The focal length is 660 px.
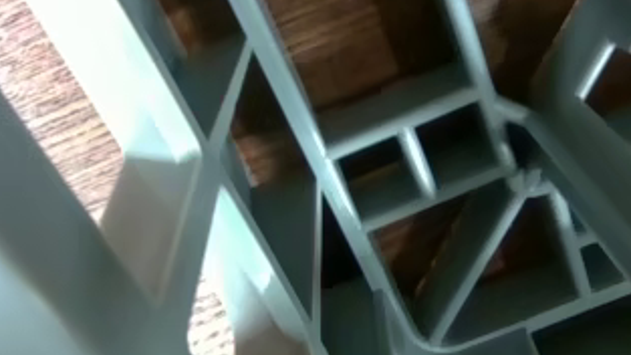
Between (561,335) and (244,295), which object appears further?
(561,335)

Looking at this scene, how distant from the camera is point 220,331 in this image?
0.174 metres

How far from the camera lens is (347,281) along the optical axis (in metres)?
0.157

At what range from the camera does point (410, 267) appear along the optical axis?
16.4 centimetres

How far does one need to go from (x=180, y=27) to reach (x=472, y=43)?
5.9 cm

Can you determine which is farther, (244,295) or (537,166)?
(537,166)

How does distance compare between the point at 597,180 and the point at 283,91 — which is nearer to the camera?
the point at 597,180

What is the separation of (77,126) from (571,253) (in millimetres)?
114

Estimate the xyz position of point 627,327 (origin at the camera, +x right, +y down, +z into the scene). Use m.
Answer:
(0.077, 0.037, 0.155)

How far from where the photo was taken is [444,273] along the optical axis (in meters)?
0.155

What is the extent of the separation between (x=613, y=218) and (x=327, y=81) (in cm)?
6.8

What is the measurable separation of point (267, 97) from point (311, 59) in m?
0.013

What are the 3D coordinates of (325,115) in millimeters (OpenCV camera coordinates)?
(3, -13, 143)

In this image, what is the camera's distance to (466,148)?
0.471 ft

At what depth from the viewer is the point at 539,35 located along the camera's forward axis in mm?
138

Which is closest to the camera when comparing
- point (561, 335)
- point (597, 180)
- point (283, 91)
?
point (597, 180)

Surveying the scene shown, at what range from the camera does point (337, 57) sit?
14.0cm

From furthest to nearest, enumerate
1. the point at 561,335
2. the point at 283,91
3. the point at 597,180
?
1. the point at 561,335
2. the point at 283,91
3. the point at 597,180

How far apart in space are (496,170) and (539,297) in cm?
3.8

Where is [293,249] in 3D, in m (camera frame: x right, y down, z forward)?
(-0.004, 0.013, 0.124)

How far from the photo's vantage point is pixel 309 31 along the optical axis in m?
0.137

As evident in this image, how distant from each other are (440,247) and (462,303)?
1.5 cm

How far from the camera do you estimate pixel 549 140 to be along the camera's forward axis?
0.117 m
